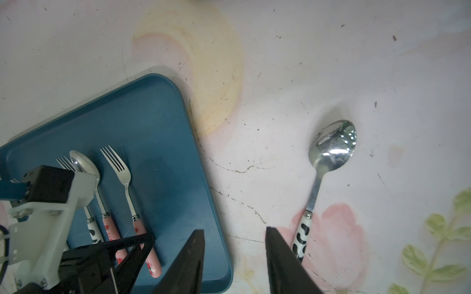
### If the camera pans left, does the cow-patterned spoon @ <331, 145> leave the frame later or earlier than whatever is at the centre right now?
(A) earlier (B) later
A

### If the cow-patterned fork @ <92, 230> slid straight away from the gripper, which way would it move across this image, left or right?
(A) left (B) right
A

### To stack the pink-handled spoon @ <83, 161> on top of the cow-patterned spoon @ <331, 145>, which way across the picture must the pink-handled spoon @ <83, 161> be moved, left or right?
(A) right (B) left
A

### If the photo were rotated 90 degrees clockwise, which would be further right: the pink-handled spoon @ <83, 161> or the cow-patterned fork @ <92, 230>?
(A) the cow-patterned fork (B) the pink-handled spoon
B

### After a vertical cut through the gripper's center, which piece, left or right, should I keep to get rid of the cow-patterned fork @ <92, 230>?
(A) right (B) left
A

